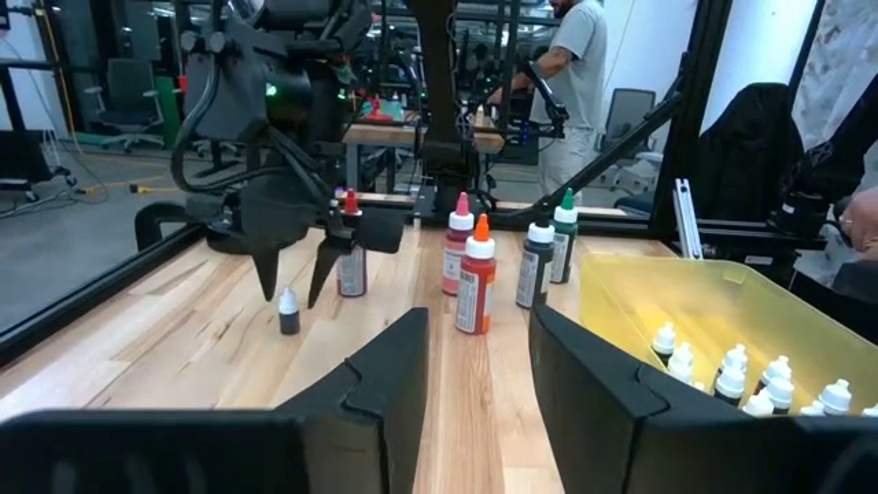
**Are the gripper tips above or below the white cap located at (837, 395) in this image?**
above

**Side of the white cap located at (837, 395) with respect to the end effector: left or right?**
right

